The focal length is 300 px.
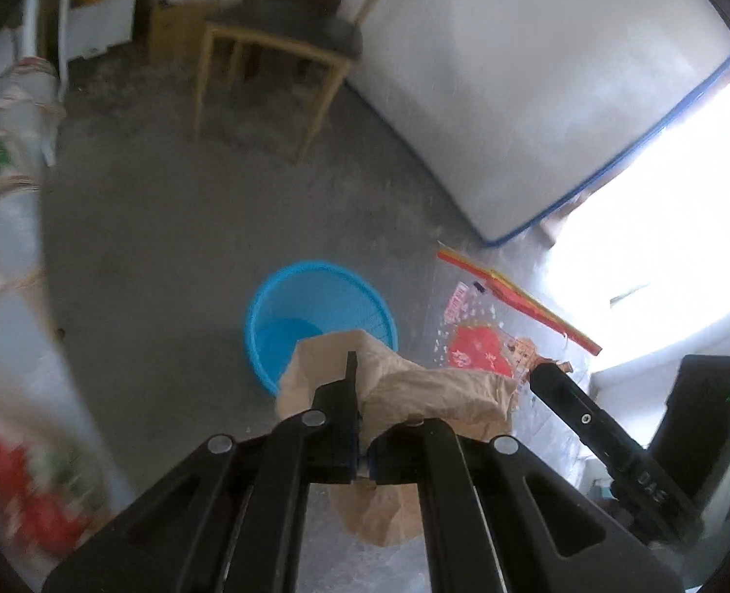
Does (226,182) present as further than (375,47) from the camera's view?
No

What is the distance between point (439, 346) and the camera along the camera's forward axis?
2.749ft

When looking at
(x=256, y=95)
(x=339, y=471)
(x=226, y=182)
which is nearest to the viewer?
(x=339, y=471)

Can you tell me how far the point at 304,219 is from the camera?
31.25 inches

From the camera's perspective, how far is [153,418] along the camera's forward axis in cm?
45.0

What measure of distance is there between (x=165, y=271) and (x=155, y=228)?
124mm

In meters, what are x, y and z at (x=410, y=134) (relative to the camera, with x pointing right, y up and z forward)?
(0.194, 0.684, 1.124)

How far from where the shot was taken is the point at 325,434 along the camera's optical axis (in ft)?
0.26

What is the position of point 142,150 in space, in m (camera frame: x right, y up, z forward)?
(-0.661, 0.426, 0.623)

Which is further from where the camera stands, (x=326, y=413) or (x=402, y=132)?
(x=402, y=132)

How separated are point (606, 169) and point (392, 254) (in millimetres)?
805

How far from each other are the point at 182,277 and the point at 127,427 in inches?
14.07

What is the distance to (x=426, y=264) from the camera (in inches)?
36.83

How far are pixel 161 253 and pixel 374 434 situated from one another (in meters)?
0.70

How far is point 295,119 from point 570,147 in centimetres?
98.1

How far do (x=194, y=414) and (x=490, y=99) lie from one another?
1.28m

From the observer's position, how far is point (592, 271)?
177.6 cm

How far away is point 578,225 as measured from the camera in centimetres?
180.7

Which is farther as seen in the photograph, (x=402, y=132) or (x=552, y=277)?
(x=552, y=277)

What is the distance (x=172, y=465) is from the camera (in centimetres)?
43.2

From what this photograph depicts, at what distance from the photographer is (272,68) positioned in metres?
1.01

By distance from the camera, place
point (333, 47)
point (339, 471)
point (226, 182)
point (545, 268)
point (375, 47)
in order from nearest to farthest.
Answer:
point (339, 471), point (333, 47), point (226, 182), point (375, 47), point (545, 268)

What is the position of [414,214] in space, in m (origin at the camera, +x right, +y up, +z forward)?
(0.173, 0.287, 1.010)
